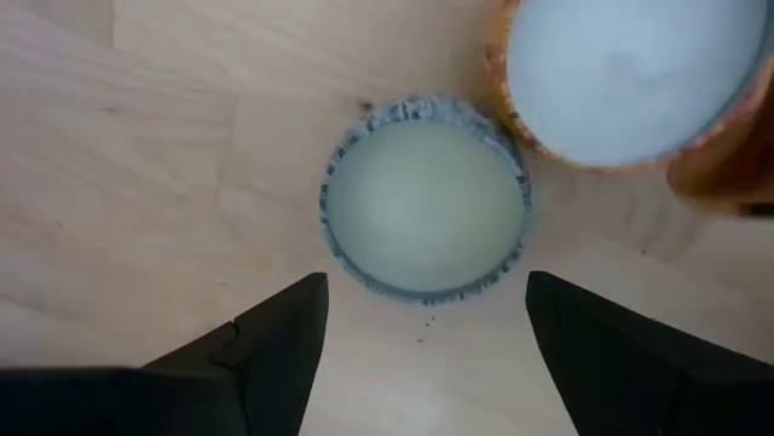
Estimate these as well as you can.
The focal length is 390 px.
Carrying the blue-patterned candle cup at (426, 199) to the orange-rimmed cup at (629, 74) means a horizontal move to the right in the frame.
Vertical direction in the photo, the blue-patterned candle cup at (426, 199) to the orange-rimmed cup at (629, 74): up.
